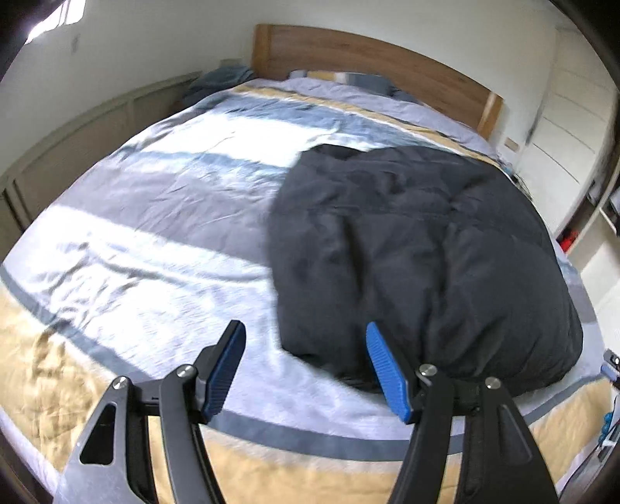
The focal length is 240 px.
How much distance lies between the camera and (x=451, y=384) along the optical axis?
0.202ft

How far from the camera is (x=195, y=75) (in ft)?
4.11

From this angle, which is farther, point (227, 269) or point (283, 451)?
point (227, 269)

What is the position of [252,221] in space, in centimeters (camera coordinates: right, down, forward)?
(-7.6, -5.6, 31.9)

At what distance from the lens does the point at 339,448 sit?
165 mm

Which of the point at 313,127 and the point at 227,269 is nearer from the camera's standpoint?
the point at 227,269

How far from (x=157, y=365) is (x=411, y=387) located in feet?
0.72

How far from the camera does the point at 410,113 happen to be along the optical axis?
41.20 inches

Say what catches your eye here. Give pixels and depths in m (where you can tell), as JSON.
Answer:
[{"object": "pillows", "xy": [348, 80], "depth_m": 1.142}, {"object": "black puffer jacket", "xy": [426, 248], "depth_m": 0.183}, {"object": "wooden headboard", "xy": [372, 58]}, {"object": "striped bedspread", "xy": [155, 233], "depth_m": 0.278}, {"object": "wardrobe", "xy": [562, 128]}]

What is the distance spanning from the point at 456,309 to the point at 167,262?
0.30 meters

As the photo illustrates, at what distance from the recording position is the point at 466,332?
0.13 meters

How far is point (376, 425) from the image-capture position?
0.18 metres

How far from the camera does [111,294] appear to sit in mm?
212

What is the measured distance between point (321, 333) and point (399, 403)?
109mm

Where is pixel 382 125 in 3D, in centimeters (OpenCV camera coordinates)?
(31.2, -56.8, 84.0)

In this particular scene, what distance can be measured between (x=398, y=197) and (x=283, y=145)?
382 millimetres

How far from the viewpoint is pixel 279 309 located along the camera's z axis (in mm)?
191

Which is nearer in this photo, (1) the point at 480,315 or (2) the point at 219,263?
(1) the point at 480,315
